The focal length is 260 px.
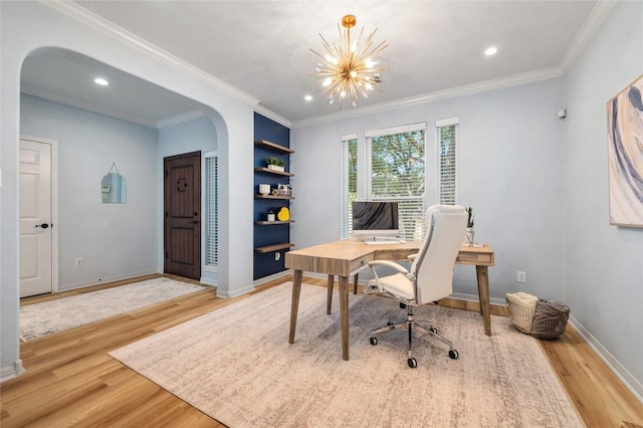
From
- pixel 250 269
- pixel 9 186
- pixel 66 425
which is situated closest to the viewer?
pixel 66 425

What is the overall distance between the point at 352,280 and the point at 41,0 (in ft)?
14.1

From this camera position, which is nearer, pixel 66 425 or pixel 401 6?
pixel 66 425

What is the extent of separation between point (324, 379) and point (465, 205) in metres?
2.77

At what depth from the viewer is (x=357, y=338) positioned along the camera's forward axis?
7.76 feet

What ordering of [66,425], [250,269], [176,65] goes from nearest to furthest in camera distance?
[66,425]
[176,65]
[250,269]

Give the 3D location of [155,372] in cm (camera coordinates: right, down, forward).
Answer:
(-119, 113, 185)

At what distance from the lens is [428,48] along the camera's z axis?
258cm

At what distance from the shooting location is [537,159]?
9.93ft

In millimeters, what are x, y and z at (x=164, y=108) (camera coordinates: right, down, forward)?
(-2487, -1676, 4086)

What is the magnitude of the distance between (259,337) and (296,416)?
1012mm

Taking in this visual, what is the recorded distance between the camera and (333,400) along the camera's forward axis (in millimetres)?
1568

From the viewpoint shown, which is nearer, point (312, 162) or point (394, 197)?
point (394, 197)

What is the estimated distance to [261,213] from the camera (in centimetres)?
421

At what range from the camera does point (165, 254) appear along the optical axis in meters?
4.89

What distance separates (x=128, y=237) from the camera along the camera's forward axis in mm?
4547

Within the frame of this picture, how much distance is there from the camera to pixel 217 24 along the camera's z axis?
2268mm

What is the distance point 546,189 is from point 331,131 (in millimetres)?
3035

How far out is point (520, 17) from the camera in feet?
7.13

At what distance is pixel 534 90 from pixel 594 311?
8.02 feet

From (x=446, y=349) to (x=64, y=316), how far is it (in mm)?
3895

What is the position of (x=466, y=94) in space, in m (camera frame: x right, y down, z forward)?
(1.91, -1.57, 3.40)

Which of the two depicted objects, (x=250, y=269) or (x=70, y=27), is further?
(x=250, y=269)
